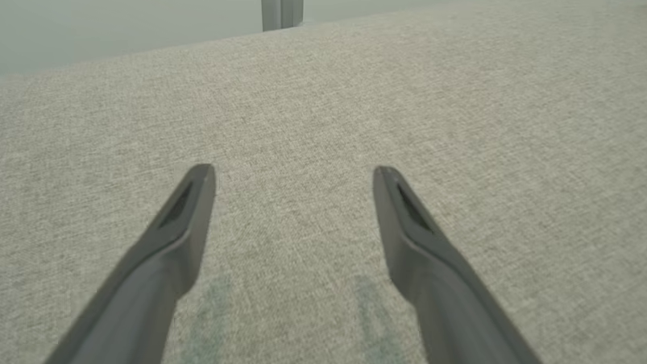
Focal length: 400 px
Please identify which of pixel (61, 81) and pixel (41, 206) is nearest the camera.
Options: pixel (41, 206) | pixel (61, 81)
pixel (41, 206)

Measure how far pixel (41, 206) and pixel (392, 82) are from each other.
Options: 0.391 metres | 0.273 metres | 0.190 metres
0.190 metres

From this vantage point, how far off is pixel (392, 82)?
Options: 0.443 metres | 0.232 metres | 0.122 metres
0.232 metres

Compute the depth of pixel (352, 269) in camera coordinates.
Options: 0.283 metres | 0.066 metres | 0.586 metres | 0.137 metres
0.137 metres

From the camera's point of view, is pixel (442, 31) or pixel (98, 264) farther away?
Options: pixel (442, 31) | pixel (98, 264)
pixel (442, 31)

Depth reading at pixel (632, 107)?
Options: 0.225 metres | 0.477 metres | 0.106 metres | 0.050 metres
0.225 metres

